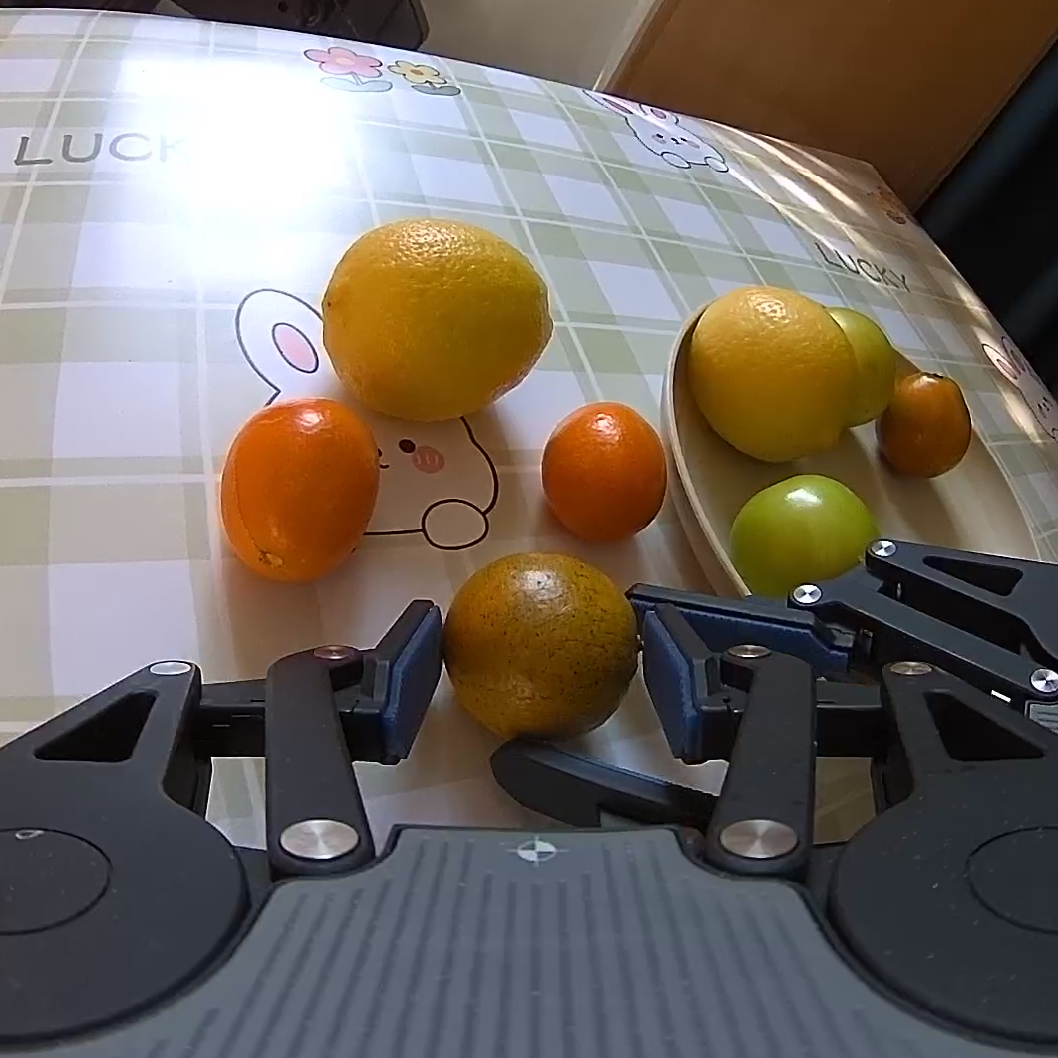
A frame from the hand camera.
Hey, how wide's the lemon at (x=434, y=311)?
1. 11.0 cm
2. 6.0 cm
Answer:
2
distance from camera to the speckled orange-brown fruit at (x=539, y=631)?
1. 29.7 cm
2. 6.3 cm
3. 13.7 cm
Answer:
3
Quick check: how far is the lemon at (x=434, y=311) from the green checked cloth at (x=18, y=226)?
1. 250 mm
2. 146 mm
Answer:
2
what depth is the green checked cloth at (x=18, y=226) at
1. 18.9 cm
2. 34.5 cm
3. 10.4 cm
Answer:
1
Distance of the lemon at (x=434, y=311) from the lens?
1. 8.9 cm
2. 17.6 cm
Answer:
2
